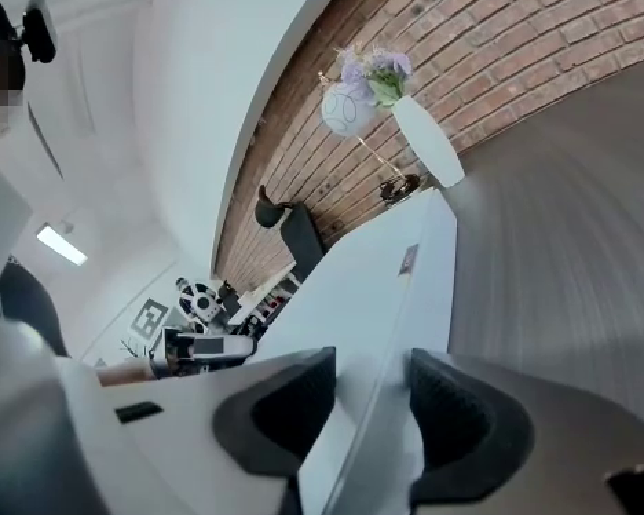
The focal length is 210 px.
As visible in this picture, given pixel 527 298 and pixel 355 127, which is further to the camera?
pixel 355 127

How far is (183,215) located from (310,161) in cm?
223.6

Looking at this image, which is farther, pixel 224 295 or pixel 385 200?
pixel 224 295

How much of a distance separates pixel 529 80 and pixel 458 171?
1.338 feet

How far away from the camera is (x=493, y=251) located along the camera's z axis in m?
0.174

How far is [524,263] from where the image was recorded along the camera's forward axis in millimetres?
131

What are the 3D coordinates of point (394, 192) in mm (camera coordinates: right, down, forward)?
(204, -191, 556)

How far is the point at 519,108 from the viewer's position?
33.7cm

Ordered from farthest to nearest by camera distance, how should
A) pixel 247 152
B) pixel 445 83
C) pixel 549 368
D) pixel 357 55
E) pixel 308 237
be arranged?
pixel 247 152 → pixel 308 237 → pixel 445 83 → pixel 357 55 → pixel 549 368

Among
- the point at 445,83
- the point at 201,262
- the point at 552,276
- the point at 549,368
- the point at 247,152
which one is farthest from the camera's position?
the point at 201,262

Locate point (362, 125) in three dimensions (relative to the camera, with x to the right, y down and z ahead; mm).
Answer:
(86, -316, 438)

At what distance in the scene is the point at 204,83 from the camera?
0.848 metres

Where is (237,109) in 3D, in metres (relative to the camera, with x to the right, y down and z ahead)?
(-0.420, -0.667, 0.836)

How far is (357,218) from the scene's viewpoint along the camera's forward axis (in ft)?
3.344

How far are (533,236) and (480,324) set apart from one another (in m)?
0.112

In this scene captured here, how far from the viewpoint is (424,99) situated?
50.4 cm

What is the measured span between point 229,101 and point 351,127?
30.52 inches

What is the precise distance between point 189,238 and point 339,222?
286.3cm

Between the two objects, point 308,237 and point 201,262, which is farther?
point 201,262

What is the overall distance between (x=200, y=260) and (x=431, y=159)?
12.771 feet

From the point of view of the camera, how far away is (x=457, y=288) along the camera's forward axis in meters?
0.182

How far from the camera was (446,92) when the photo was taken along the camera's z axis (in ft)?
1.473

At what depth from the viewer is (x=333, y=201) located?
41.36 inches
